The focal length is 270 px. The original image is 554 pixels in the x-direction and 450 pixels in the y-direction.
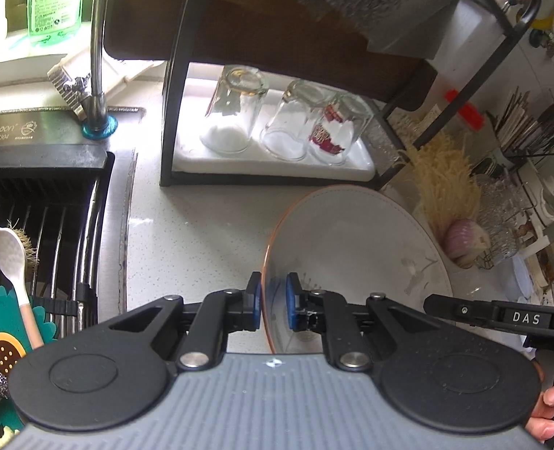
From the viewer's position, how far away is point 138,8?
151mm

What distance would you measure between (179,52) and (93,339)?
15.5cm

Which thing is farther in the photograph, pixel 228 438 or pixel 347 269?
pixel 347 269

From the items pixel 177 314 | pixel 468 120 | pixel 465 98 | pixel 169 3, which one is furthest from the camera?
pixel 468 120

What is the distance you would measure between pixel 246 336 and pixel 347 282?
0.307 ft

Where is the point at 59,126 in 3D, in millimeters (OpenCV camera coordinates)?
(-256, -114, 230)

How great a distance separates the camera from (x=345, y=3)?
14.0cm

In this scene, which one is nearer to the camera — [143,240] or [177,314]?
[177,314]

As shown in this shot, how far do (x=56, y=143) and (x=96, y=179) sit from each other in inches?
3.02

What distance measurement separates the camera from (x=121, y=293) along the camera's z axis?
7.51 inches

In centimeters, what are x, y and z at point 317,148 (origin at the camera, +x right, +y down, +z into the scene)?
(5.3, -9.8, 34.2)

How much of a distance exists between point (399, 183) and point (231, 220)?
11.67 inches

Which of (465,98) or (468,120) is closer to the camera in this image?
(465,98)

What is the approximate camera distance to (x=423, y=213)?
0.939 feet

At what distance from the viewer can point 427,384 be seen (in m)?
0.047

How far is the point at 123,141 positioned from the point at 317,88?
22.8 centimetres

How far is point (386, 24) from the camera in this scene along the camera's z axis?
0.159m

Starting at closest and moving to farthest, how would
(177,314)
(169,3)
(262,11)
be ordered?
1. (177,314)
2. (169,3)
3. (262,11)

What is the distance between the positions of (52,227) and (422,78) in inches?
20.38

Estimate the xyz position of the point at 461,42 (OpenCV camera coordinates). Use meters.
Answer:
(0.182, -0.176, 0.175)

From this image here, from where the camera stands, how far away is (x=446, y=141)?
285mm

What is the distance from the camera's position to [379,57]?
0.858 feet

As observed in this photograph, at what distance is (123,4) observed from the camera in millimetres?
145
